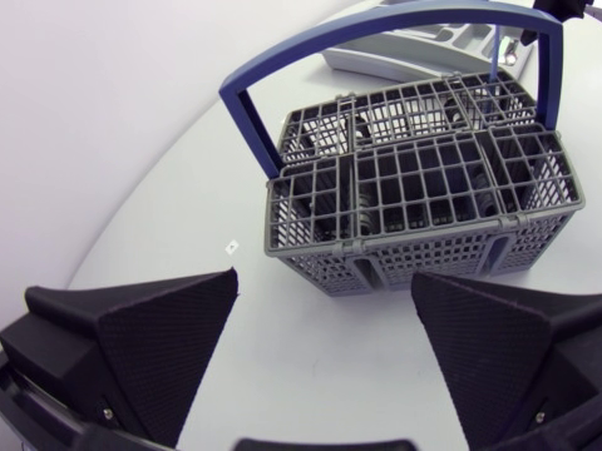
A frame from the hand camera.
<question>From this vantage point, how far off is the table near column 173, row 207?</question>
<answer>Approximately 47.2 cm.</answer>
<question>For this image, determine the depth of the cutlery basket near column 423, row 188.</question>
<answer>I'd estimate 16.5 cm.</answer>
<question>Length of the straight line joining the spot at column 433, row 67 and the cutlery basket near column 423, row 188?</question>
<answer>It's about 34.8 cm.</answer>
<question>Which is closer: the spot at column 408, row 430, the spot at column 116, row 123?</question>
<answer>The nearer one is the spot at column 408, row 430.</answer>
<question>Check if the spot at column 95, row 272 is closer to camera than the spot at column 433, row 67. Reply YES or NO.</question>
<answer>NO.</answer>
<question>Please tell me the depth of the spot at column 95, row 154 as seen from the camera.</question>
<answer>Depth: 48.6 cm.</answer>
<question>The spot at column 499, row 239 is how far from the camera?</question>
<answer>Close to 16.9 cm.</answer>
